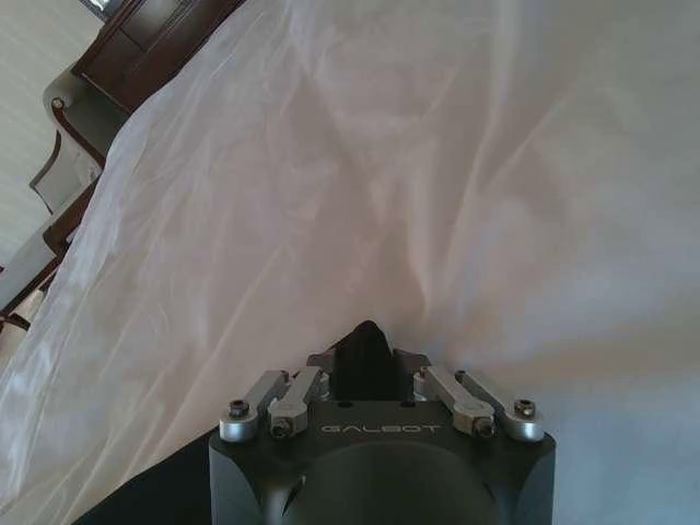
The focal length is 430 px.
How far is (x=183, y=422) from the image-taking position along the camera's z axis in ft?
0.931

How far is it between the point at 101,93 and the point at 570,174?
9.962 feet

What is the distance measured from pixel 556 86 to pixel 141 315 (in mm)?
393

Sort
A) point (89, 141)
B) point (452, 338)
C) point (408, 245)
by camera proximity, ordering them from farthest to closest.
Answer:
1. point (89, 141)
2. point (408, 245)
3. point (452, 338)

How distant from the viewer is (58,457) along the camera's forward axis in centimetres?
36.1

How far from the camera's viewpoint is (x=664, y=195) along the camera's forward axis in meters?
0.158

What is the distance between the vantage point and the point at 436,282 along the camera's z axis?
0.713 feet

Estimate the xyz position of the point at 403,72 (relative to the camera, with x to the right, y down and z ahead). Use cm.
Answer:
(4.9, -16.4, 36.1)

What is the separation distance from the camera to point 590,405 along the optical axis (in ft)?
0.472

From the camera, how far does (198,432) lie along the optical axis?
268 millimetres

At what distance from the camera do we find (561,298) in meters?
0.167

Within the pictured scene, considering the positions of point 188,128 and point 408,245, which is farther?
point 188,128

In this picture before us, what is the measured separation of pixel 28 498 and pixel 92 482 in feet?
0.292

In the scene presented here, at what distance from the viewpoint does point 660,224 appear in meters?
0.154

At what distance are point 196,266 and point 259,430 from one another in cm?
30.8

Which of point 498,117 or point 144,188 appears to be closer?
point 498,117

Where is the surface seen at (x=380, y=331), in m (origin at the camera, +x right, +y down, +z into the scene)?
(0.017, 0.033, 0.214)
